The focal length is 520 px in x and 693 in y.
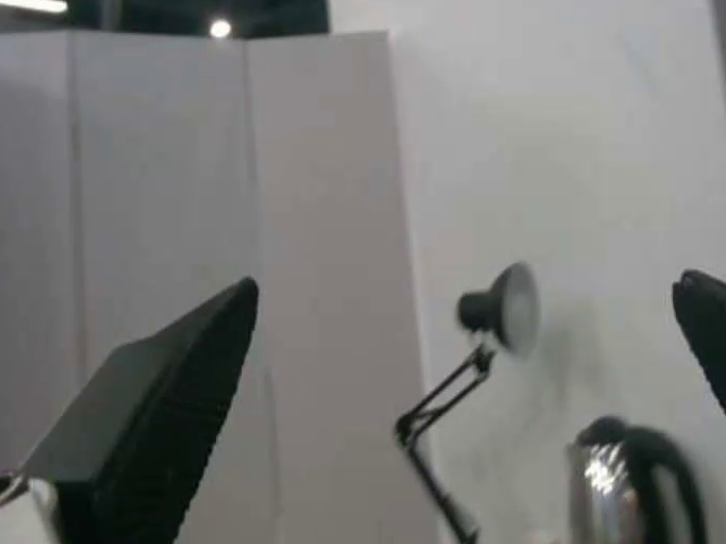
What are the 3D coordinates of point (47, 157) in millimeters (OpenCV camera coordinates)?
(-724, -202, 1266)

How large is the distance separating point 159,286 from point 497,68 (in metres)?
0.877

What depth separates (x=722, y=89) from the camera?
683mm

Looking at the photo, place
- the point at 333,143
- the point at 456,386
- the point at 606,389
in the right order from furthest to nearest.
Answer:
the point at 333,143 → the point at 456,386 → the point at 606,389

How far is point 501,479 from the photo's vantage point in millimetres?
1137

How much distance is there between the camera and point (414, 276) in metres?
1.399

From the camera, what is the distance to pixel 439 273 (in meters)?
1.298

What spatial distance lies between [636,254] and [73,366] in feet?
3.891

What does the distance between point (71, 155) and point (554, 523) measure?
1.239 m

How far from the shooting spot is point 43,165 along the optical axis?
1.262 metres

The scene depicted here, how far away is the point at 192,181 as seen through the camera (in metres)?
1.329

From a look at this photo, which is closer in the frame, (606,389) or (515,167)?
(606,389)

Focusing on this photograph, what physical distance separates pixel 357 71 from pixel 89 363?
0.842 meters

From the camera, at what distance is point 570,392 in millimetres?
957

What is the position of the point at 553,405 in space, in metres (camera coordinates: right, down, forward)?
(0.379, 0.199, 0.999)

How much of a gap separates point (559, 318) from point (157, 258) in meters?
0.934

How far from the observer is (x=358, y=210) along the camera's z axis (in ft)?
4.584

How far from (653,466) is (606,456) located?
0.244 ft

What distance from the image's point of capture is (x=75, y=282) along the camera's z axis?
1.252 metres

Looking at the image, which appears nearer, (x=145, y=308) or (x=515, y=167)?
(x=515, y=167)

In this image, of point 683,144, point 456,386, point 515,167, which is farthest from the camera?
point 456,386

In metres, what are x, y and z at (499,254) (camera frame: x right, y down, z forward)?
(0.302, -0.028, 1.108)

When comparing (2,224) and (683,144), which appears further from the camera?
(2,224)
